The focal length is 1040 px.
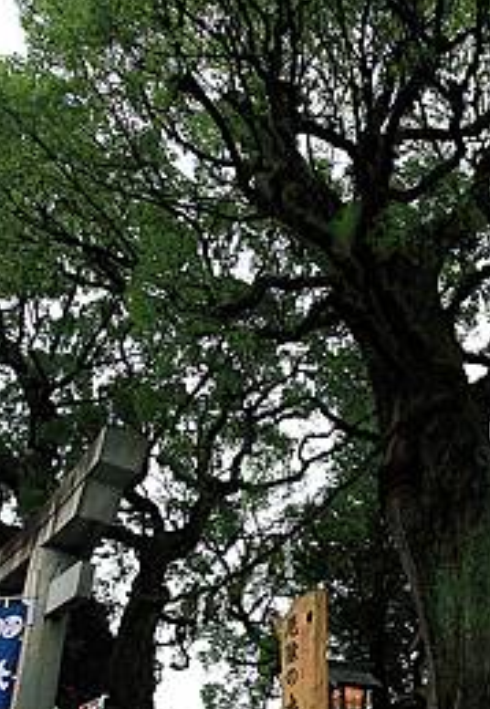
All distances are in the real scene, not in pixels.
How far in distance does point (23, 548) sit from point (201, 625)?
4.86 metres

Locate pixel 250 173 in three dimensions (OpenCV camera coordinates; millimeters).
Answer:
(40, -1057, 6220)

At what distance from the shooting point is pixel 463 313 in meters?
8.50

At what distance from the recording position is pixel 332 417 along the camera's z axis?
9581 mm

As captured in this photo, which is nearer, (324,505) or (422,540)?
(422,540)

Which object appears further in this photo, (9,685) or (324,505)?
(324,505)

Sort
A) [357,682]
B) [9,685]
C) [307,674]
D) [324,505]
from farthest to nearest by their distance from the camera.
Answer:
1. [324,505]
2. [9,685]
3. [357,682]
4. [307,674]

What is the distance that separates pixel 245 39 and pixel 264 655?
27.9 ft

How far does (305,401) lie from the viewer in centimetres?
1033

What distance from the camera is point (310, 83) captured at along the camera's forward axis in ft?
20.2

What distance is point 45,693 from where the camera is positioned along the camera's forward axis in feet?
21.6

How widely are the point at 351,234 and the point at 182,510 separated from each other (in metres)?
6.26

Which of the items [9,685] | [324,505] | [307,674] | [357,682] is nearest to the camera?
[307,674]

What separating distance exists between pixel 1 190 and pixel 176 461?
480 centimetres

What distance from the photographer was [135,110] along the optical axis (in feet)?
22.8

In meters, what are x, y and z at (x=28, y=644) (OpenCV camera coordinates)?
(-1.40, 1.90, 6.84)

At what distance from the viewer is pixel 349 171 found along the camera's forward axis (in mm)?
6469

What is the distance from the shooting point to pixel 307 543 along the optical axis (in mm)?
11477

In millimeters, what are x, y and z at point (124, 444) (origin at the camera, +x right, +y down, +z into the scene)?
(-792, 605, 6980)

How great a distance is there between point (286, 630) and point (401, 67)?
313cm

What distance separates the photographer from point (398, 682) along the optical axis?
37.5 feet

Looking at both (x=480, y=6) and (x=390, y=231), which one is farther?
(x=390, y=231)

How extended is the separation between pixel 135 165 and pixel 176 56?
106cm
